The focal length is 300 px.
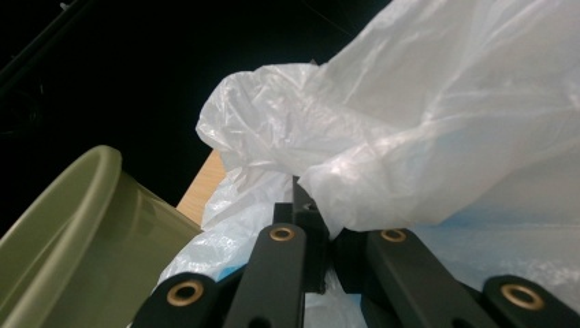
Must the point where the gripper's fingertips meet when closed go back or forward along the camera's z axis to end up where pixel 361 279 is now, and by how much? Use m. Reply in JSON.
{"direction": "back", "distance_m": 0.036}

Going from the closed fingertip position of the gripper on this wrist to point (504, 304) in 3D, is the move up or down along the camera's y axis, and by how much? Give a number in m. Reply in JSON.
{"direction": "down", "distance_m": 0.017}

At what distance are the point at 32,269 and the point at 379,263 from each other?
1.078 feet

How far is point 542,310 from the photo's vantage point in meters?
0.048

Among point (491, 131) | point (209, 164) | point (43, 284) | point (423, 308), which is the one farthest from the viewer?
point (209, 164)

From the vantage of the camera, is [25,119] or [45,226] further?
[25,119]

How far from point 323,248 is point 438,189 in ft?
0.108

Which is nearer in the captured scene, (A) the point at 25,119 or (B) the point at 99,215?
(B) the point at 99,215

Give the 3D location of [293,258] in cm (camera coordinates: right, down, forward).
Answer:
(0.1, 2.0, 6.2)

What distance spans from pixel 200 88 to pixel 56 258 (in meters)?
1.066

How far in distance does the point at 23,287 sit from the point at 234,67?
1048mm

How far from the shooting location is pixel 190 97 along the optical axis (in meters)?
1.108

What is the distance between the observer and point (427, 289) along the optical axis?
0.174 feet

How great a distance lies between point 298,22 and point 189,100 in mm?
616

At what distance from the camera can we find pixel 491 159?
72 mm

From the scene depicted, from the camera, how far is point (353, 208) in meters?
0.075

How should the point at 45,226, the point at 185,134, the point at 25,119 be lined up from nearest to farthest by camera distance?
the point at 45,226 < the point at 25,119 < the point at 185,134

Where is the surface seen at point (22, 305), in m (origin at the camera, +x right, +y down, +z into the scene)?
(-0.113, 0.060, 0.125)

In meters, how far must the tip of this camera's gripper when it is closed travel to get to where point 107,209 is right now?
0.131

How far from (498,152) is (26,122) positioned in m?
1.086

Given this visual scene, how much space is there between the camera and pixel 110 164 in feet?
0.623

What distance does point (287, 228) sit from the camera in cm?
7.3

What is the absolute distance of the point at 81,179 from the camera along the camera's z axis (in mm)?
248

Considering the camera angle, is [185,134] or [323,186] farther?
[185,134]

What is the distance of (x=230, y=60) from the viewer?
3.848ft

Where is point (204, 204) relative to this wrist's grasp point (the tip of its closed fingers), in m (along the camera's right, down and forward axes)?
(-0.149, 0.060, 0.378)

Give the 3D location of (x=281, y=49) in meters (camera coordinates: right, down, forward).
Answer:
(-0.037, -0.497, 1.294)
